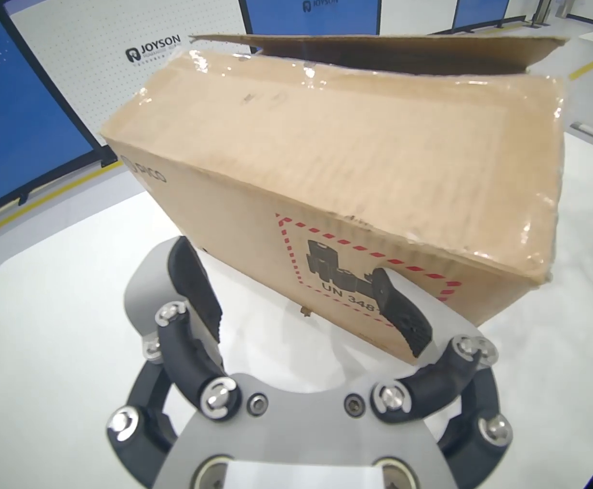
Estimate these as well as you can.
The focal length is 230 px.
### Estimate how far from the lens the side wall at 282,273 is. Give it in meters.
It's 0.20m away.

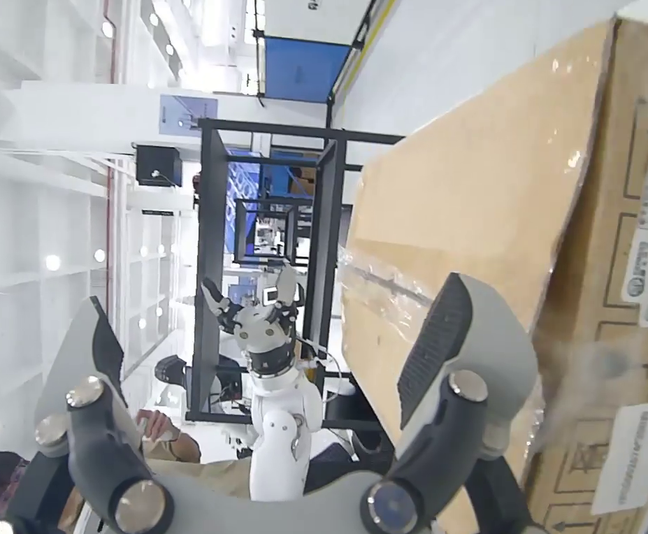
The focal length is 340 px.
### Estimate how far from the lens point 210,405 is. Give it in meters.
It's 0.88m away.

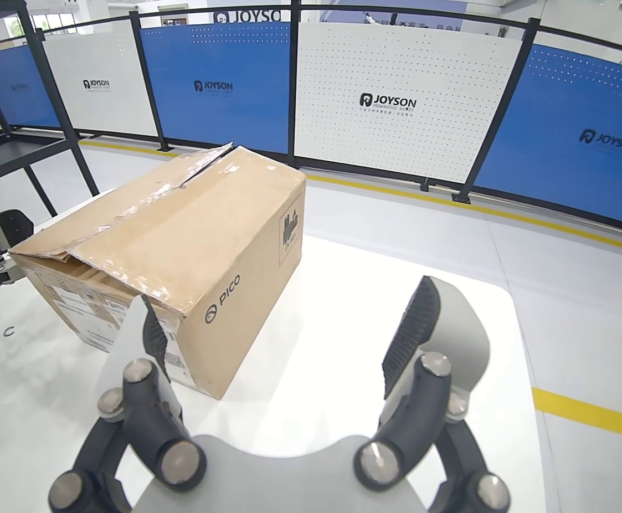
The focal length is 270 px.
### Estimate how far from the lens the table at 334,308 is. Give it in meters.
It's 0.43m away.

